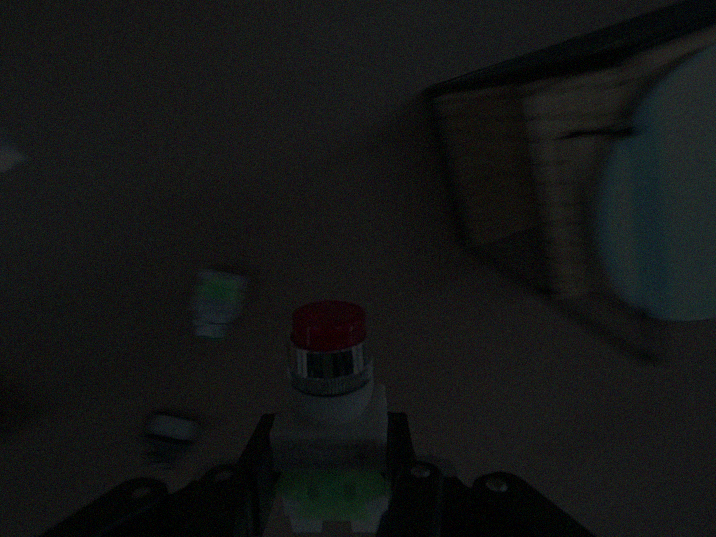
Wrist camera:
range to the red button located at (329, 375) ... 13.2cm
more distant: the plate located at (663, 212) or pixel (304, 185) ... pixel (304, 185)
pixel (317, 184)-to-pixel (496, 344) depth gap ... 9.9cm
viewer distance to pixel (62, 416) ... 42.6cm
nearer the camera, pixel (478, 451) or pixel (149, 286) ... pixel (149, 286)
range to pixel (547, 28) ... 39.2cm
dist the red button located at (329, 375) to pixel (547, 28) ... 40.6cm
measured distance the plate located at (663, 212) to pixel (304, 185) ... 28.0cm
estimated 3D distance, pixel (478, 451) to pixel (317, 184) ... 39.2cm
